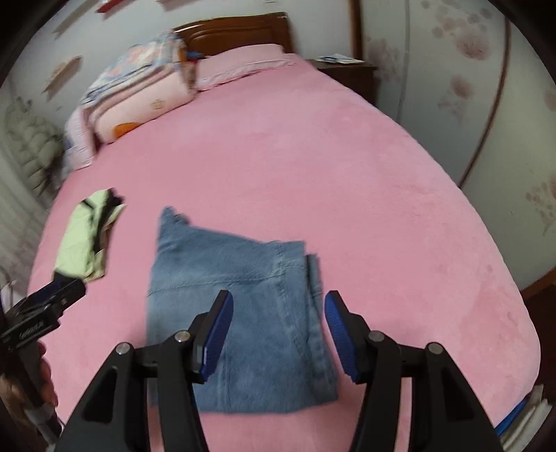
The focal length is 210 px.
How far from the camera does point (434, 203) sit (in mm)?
352

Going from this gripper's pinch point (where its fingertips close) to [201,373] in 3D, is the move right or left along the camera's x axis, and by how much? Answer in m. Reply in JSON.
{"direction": "left", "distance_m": 0.029}

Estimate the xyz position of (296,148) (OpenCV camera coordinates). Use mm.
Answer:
(44, -230, 501)

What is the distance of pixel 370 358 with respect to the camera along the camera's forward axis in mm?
65

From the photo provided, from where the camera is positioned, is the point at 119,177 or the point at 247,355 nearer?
the point at 247,355

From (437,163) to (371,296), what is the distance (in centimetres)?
41.9

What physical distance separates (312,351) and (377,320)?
0.10 metres

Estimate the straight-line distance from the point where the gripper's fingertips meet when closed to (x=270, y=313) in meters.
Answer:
0.18

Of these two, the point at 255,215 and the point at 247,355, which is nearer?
the point at 247,355

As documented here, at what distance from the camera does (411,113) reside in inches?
41.79

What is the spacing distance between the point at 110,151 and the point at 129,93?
0.34m

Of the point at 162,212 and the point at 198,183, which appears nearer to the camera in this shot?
the point at 162,212

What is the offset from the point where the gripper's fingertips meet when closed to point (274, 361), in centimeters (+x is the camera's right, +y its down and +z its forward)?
(-0.8, 12.3, 11.8)

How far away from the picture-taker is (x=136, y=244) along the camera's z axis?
417 mm

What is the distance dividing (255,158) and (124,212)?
0.41m

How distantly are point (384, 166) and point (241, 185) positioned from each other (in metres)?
0.33

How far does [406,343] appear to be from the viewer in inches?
9.16

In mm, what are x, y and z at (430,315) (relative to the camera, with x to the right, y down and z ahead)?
(227, 114, 244)

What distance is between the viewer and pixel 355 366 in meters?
0.06

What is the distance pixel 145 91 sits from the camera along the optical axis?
74.5 centimetres

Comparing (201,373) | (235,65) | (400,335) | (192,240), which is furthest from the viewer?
(235,65)

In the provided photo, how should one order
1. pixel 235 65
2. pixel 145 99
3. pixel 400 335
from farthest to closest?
pixel 235 65 > pixel 145 99 > pixel 400 335

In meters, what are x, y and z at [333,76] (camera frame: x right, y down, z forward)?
(0.372, -1.117, 1.103)

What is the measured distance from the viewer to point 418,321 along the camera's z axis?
0.24 m

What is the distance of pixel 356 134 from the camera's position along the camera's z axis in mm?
508

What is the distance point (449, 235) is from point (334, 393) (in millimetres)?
340

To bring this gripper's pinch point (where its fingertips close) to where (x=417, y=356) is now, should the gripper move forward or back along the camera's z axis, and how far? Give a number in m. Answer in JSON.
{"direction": "back", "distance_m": 0.067}
